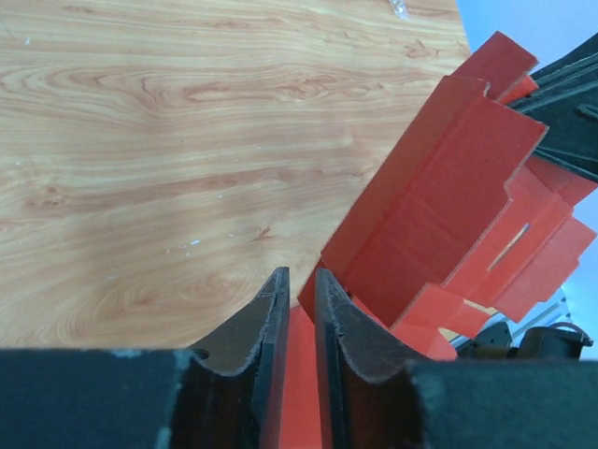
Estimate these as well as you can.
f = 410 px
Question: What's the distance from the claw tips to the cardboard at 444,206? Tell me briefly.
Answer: Something like 56 millimeters.

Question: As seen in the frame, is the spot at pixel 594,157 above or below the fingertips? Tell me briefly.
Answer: The spot at pixel 594,157 appears above the fingertips in the frame.

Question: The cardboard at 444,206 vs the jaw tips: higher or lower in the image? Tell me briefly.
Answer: The cardboard at 444,206 is higher in the image.

